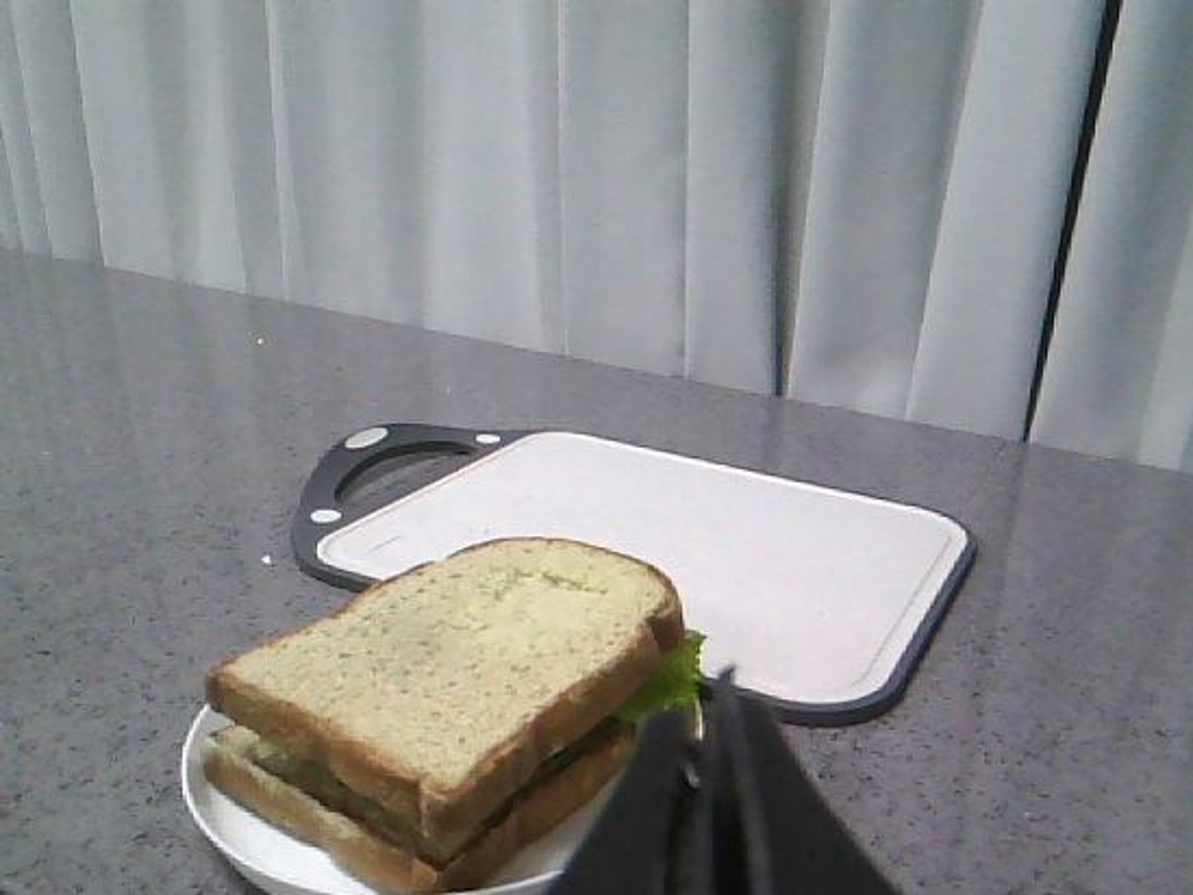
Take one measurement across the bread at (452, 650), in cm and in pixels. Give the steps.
True size ≈ 14.2 cm
Opposite edges: (295, 831), (549, 539)
Apparent size = √((549 - 295)² + (831 - 539)²) = 387 px
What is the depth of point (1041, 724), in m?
0.454
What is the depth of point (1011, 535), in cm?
63.6
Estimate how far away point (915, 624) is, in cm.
51.3
